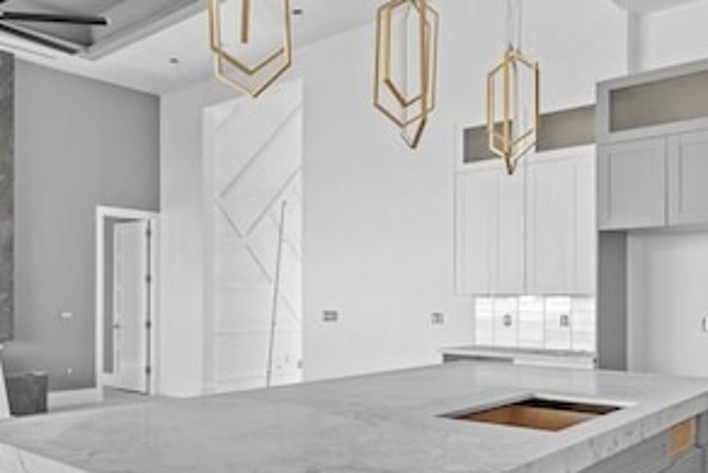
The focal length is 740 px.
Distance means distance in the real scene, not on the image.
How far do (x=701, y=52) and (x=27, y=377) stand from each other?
20.5 ft

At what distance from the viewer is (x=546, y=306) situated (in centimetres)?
574

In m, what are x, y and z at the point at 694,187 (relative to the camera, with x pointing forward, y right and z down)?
(4.73, 2.00, -0.27)

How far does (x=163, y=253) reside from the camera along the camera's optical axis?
884 cm

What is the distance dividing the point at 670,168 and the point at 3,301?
19.7ft

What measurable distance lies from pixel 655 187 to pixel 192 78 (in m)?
5.32

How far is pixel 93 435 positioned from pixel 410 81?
221 inches

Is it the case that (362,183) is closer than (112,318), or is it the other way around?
(362,183)

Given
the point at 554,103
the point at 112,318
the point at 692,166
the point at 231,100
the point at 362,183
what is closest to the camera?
the point at 692,166

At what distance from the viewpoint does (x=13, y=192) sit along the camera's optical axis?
24.1ft

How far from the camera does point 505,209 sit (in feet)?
19.2

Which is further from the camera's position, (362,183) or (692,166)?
(362,183)

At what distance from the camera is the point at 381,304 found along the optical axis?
6.63 metres

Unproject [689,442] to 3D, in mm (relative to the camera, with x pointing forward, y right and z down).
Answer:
(2803, 1195, 753)

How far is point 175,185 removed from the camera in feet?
28.7

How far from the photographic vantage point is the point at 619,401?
2674 mm

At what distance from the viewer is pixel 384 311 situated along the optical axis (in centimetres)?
661

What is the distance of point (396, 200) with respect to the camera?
6581 millimetres

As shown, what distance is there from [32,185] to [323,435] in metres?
6.74

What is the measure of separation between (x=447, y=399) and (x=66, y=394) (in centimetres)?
633

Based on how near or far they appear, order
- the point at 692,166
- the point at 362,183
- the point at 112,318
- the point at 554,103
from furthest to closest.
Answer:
the point at 112,318, the point at 362,183, the point at 554,103, the point at 692,166

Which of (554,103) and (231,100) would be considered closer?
(554,103)

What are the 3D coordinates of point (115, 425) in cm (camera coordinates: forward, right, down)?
(188, -64, 50)
